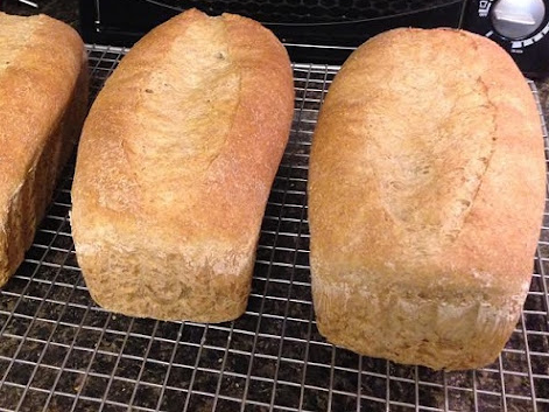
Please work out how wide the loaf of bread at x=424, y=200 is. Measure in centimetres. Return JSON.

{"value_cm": 13.8}

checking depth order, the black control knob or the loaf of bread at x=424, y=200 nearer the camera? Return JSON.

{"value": "loaf of bread"}

